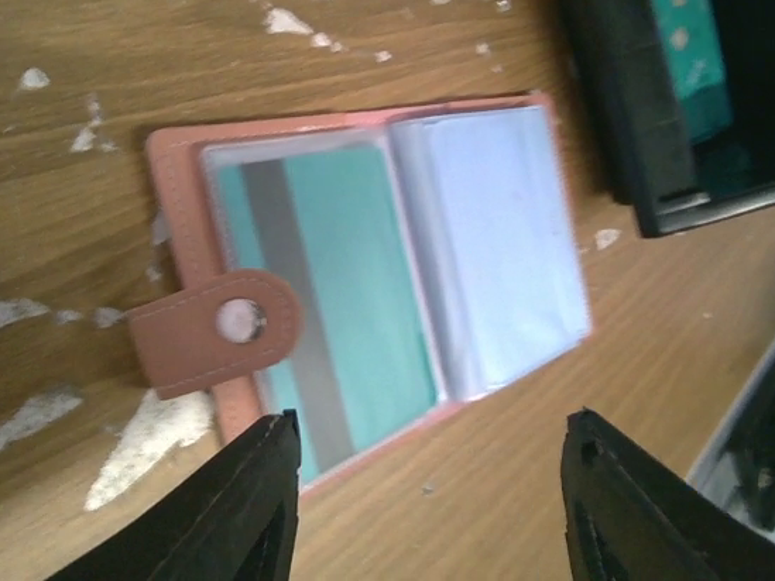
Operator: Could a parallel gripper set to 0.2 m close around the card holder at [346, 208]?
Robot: Yes
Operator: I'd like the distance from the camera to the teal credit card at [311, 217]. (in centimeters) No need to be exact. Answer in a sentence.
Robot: Measured from the camera, the teal credit card at [311, 217] is 16 cm away.
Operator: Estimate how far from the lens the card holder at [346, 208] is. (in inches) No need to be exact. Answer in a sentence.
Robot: Relative to the camera, the card holder at [346, 208] sits at a depth of 6 in.
